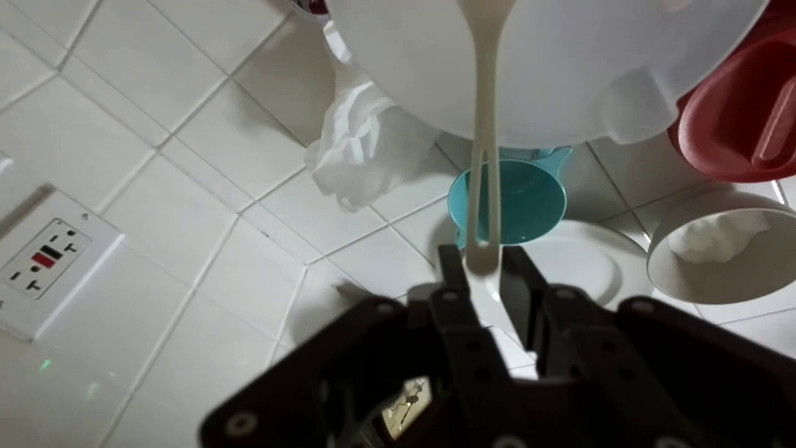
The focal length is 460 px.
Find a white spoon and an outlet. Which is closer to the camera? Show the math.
White spoon: pixel (487, 25), depth ≈ 16.1 cm
Outlet: pixel (51, 252), depth ≈ 38.9 cm
Depths: 16.1 < 38.9
Answer: white spoon
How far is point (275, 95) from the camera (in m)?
0.424
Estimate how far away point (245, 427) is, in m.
0.081
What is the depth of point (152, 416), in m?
0.401
